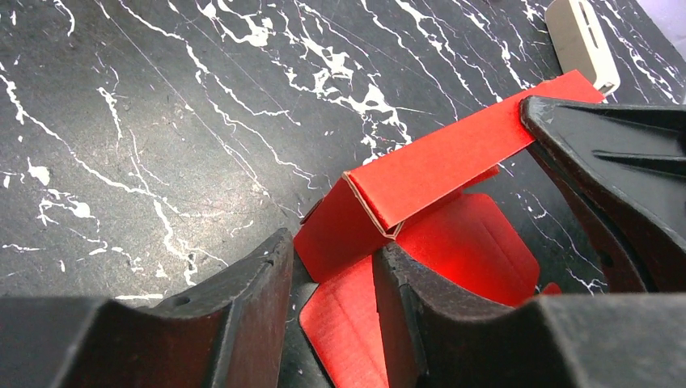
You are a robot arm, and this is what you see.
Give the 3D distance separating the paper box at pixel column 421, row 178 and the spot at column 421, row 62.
approximately 17.0 cm

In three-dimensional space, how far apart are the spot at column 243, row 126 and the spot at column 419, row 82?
approximately 13.7 cm

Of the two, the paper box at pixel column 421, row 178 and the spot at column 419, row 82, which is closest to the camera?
the paper box at pixel column 421, row 178

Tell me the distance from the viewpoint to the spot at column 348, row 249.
approximately 13.7 cm

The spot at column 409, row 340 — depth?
approximately 7.0 cm

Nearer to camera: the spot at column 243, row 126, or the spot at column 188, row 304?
the spot at column 188, row 304

